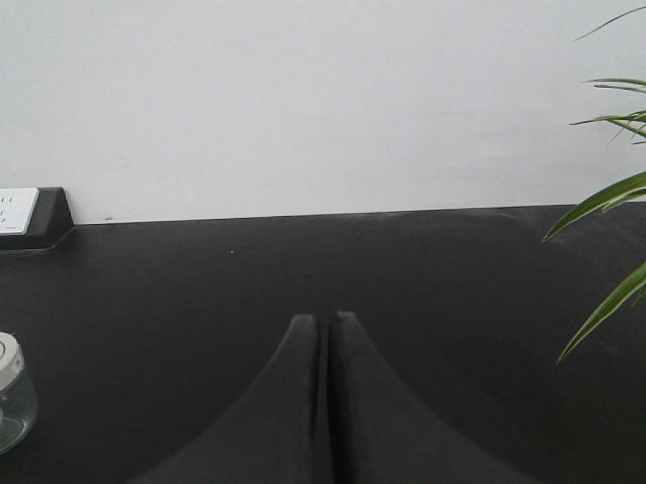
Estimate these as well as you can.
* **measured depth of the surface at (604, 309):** 456 millimetres
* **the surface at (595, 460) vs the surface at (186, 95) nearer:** the surface at (595, 460)
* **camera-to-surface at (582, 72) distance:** 779 millimetres
